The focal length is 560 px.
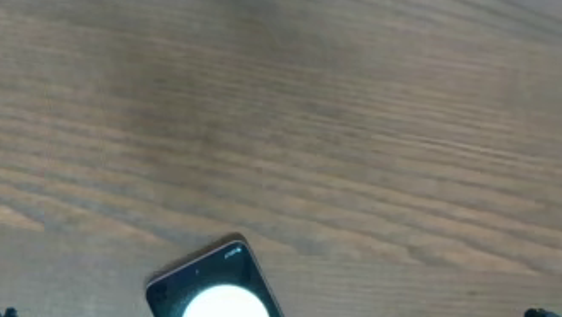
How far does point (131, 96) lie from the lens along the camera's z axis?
0.371 meters

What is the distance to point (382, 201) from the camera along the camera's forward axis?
0.393 metres

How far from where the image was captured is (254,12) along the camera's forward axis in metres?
0.408

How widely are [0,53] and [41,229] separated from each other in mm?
121

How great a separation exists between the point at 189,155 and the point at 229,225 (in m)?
0.053

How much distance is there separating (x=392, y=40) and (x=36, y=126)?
0.871 ft

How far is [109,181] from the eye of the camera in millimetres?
354

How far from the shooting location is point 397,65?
1.391 ft

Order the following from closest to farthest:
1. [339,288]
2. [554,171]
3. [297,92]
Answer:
[339,288] < [297,92] < [554,171]

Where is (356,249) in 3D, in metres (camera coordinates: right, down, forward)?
(0.051, 0.062, 0.380)

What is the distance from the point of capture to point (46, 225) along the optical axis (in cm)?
33.8

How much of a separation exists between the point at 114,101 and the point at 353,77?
0.172 meters

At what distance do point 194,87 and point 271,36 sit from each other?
0.071 m

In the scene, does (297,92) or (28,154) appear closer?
(28,154)

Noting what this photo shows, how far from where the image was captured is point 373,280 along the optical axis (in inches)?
14.84

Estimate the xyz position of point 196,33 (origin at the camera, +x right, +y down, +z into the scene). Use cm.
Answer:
(-6.1, -9.0, 39.3)

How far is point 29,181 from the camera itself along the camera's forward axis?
34.3 cm

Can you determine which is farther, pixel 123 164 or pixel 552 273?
pixel 552 273

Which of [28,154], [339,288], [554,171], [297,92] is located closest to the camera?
[28,154]

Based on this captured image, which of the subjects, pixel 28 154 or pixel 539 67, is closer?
pixel 28 154

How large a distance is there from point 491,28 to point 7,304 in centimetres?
40.6

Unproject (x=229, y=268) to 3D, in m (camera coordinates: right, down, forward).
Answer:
(-0.033, 0.069, 0.352)

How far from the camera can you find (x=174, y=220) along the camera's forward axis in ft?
1.171
